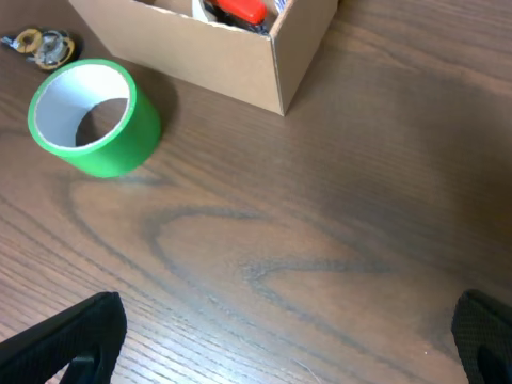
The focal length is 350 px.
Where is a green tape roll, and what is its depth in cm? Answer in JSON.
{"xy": [92, 81], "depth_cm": 30.3}
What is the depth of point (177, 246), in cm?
28.3
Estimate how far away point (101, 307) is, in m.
0.086
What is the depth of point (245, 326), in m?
0.261
